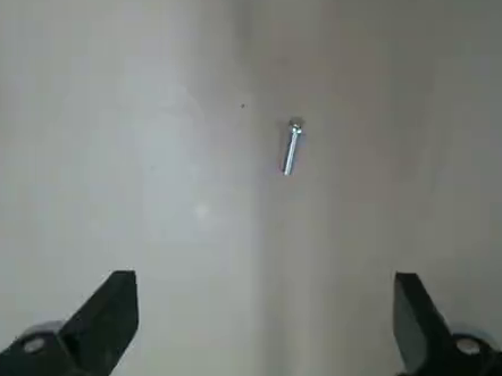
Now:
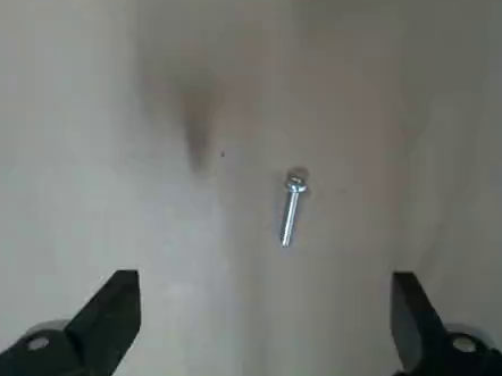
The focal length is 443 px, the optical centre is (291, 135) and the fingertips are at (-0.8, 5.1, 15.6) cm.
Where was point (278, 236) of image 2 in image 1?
[280, 169]
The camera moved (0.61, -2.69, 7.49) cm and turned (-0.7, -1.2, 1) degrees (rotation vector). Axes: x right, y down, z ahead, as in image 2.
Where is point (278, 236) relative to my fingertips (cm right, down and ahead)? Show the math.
In image 1: (280, 169)
Lens distortion: small
Without the rotation = (280, 169) rotated by (0.7, 1.2, -1) degrees = (290, 164)
Shift in y = 164 - 236 = -72 px
Pixels from centre = 164 - 135 = 29 px
Depth = (focal length × move down - pixels from centre × move ahead) / shift = (443 × (-2.69) - 29 × 7.49) / (-72) = (-1191.67 - 217.21) / (-72) = -1408.88 / (-72) = 19.6 cm
Right of the camera = (x - centre x) × depth / focal length = (278 - 291) × 19.6 / 443 = -0.6 cm
Down from the camera = (y - centre y) × depth / focal length = (236 - 135) × 19.6 / 443 = 4.5 cm
From the fingertips = (right, down, depth) - fingertips = (-0.6, 4.5, 19.6) - (-0.8, 5.1, 15.6) = (0.2, -0.6, 4.0) cm
If I closed now, would that point be between the fingertips? no
